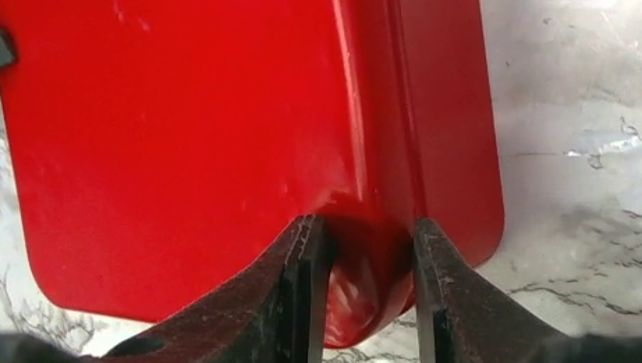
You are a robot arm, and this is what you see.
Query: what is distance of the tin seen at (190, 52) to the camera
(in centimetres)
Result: 17.5 centimetres
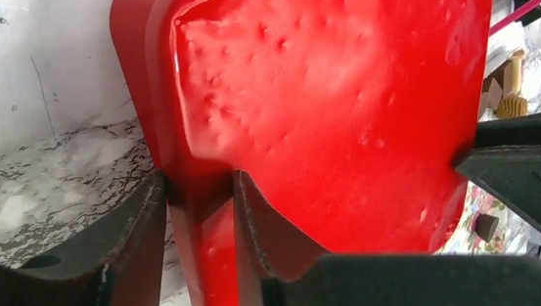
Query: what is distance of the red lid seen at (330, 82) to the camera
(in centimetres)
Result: 16.5 centimetres
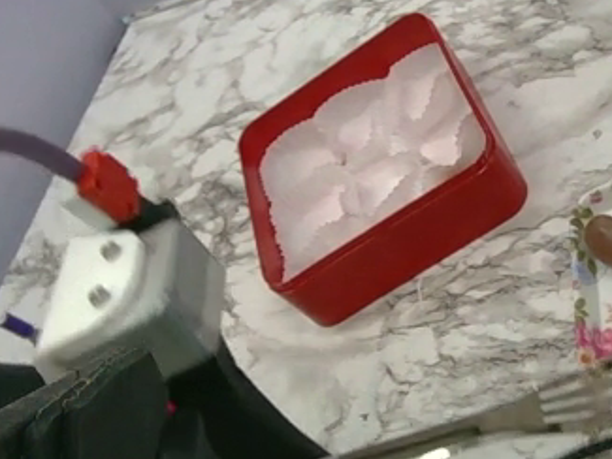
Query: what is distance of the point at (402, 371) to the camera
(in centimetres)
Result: 52.9 centimetres
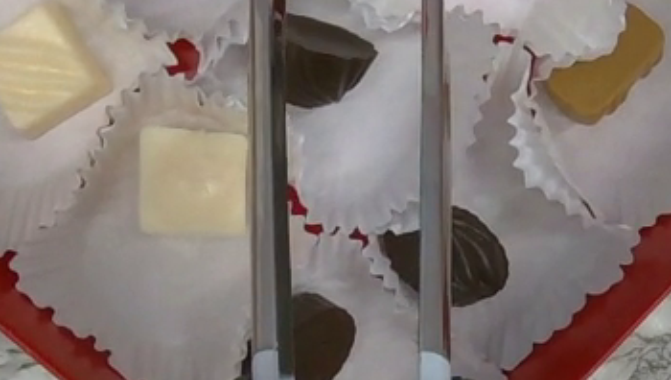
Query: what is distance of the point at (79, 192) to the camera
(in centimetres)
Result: 21.5 centimetres
